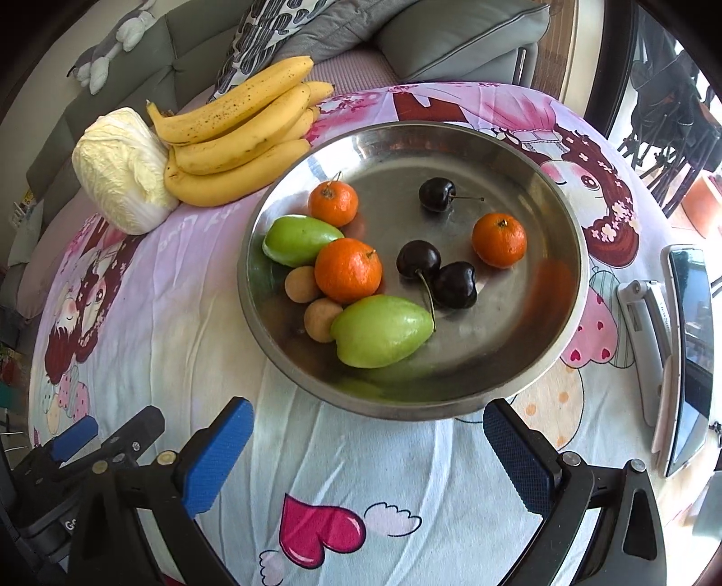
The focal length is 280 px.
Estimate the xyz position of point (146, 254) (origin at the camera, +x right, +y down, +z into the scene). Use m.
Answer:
(-0.254, -0.074, 0.240)

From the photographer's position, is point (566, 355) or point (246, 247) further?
point (246, 247)

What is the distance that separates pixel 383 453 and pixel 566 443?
0.11 meters

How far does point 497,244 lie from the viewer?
14.7 cm

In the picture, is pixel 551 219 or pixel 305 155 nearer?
pixel 551 219

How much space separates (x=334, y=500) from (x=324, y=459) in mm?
25

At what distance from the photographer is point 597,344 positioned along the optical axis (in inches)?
5.25

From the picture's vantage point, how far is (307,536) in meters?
0.12

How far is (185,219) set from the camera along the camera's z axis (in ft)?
0.79

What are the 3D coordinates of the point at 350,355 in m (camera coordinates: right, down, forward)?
(-0.008, 0.018, 0.136)

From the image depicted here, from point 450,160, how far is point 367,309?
0.520 ft

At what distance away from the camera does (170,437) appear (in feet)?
0.51

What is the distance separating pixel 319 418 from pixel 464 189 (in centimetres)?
19.7

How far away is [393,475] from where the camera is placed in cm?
13.1

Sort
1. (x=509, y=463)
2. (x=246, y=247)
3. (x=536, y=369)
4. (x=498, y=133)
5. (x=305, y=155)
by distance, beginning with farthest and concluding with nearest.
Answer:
1. (x=498, y=133)
2. (x=305, y=155)
3. (x=246, y=247)
4. (x=536, y=369)
5. (x=509, y=463)

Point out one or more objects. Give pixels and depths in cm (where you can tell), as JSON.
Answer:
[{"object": "cabbage", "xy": [120, 171]}, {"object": "counter", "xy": [361, 473], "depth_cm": 13.4}, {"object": "metal plate", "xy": [573, 252], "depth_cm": 13.3}]

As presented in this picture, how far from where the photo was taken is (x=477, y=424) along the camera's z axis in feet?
0.44

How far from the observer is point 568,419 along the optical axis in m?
0.12
